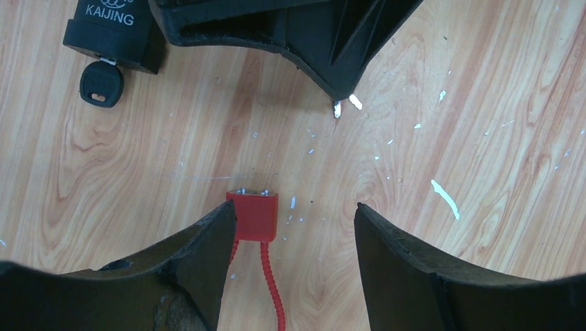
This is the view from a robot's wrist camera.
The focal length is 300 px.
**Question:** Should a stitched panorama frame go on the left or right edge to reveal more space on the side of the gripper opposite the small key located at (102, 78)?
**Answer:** Right

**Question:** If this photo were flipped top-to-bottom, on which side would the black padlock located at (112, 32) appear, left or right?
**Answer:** Left

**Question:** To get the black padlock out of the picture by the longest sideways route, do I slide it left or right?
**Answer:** Right

